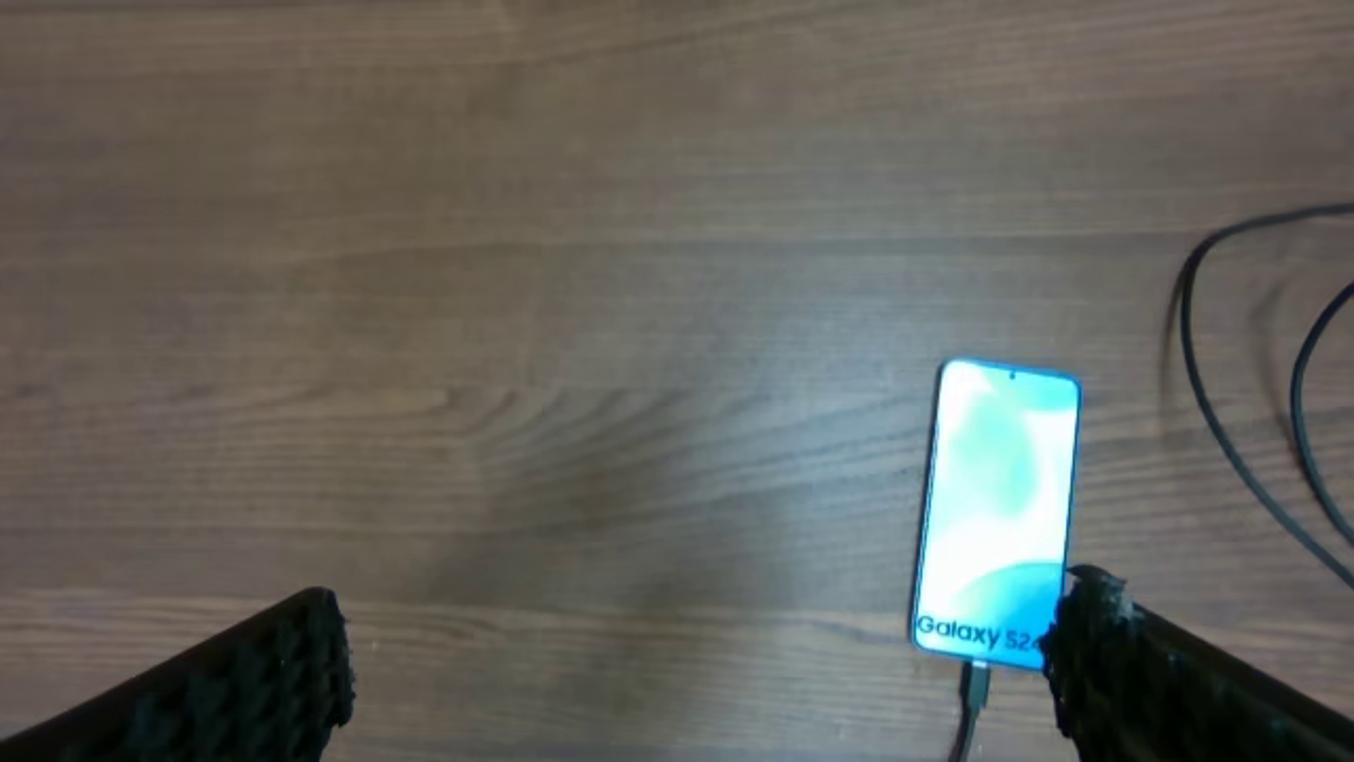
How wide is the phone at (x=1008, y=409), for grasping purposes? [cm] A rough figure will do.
Maybe 7 cm.
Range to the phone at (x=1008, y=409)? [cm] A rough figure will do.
It's roughly 37 cm from the lens.
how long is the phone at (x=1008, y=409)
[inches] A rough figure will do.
My estimate is 6 in.
